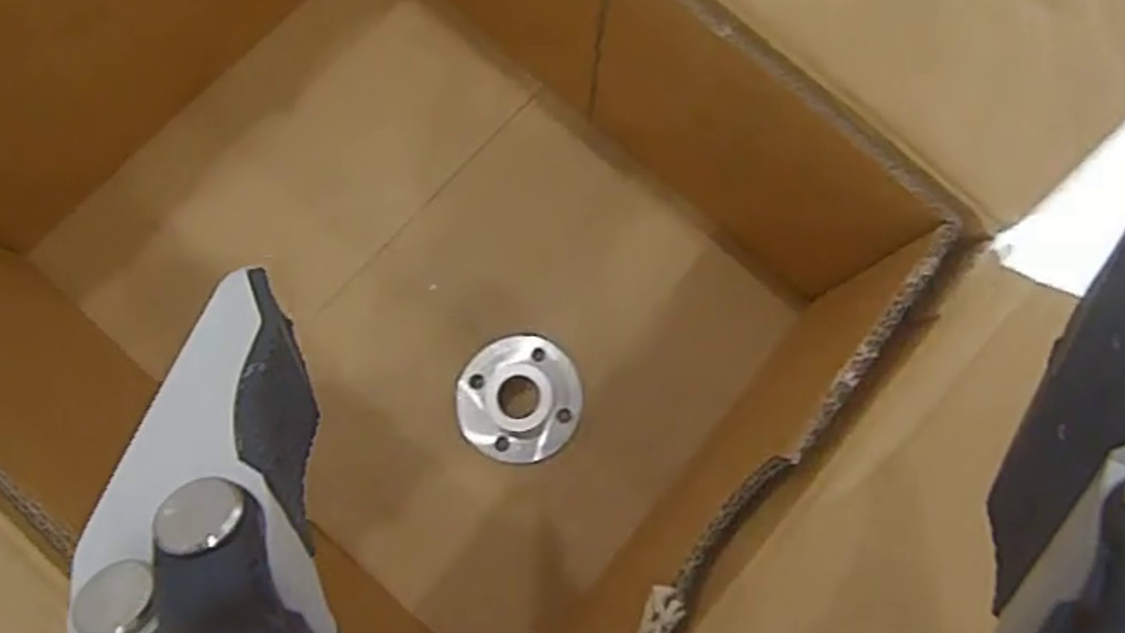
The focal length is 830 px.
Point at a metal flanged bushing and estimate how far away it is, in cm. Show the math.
Position in the image: (520, 394)
Endpoints: (519, 335), (519, 463)
Size in the image = 463 - 335 = 128 px
Real size ≈ 5.6 cm
Depth = focal length * real size / size in the image = 830 * 5.6 / 128 = 36.3 cm
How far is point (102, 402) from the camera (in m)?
0.293
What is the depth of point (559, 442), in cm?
37.0
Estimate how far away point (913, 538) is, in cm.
21.3
